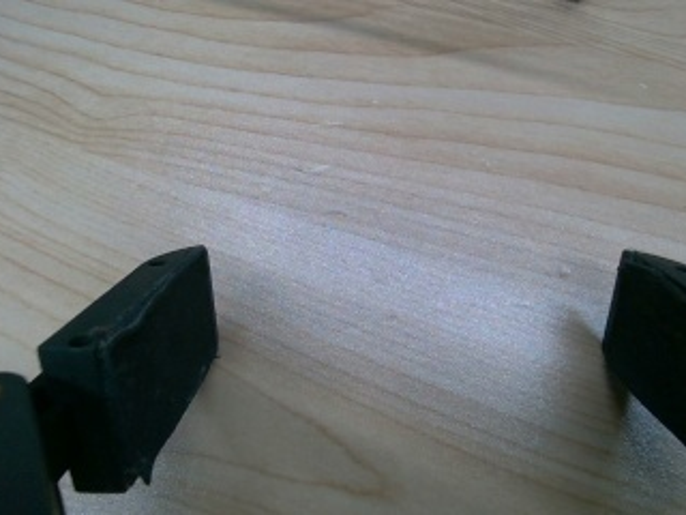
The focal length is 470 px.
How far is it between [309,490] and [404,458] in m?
0.02

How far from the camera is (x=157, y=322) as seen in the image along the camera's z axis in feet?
0.24

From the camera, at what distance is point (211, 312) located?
0.301ft

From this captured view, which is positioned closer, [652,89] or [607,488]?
[607,488]

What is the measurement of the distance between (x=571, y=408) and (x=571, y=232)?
0.137ft

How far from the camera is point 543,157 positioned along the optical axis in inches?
4.71

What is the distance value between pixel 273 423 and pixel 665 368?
72mm

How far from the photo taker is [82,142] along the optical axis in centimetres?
13.0

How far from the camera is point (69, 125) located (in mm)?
133

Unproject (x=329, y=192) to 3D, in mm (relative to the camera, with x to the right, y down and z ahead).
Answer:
(-3, -17, 118)

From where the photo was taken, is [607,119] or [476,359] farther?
[607,119]

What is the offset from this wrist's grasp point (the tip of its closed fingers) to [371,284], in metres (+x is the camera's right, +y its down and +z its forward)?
(-0.009, 0.000, -0.005)

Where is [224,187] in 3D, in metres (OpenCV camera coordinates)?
(-0.030, -0.018, 0.121)

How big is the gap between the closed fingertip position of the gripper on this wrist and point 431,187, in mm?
26

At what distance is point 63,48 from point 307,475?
14.4cm

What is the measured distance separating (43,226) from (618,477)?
0.459 ft

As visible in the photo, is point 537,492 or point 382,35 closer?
point 537,492

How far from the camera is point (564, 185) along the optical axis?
0.12 metres

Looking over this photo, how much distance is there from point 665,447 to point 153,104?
5.91 inches

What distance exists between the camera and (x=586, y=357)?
3.80 inches

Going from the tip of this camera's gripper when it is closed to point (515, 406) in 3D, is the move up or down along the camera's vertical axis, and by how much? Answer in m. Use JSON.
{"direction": "down", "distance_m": 0.024}

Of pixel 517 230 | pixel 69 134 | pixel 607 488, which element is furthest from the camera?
pixel 69 134

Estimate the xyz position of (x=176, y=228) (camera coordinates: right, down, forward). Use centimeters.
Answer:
(-4.0, -0.7, 11.6)

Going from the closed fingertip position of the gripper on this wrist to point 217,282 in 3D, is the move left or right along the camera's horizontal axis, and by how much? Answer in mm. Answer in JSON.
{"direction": "left", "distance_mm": 44}

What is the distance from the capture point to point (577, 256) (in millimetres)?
107

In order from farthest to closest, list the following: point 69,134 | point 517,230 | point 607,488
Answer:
point 69,134, point 517,230, point 607,488

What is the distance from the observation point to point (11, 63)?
145mm
